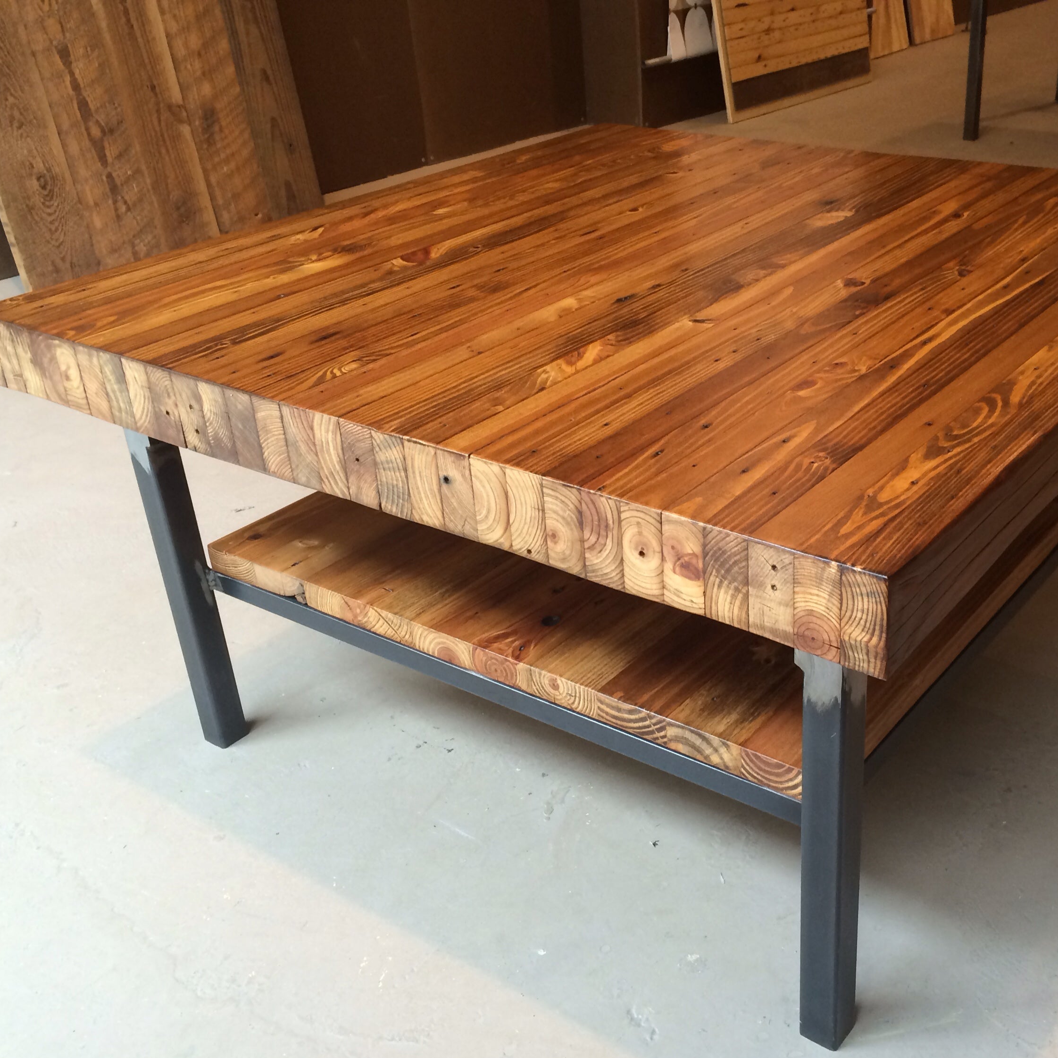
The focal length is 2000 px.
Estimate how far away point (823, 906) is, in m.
1.843
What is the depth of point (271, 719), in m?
2.411
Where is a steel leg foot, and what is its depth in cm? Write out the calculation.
Position in the image: (828, 846)
Endpoints: (828, 1047), (832, 664)
Apparent span = √((832 − 828)² + (1047 − 664)²) = 383 px
Real span ≈ 34.7 cm
Depth = focal length × real span / apparent span = 2000 × 34.7 / 383 = 181.2 cm
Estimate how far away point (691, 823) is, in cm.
219.1
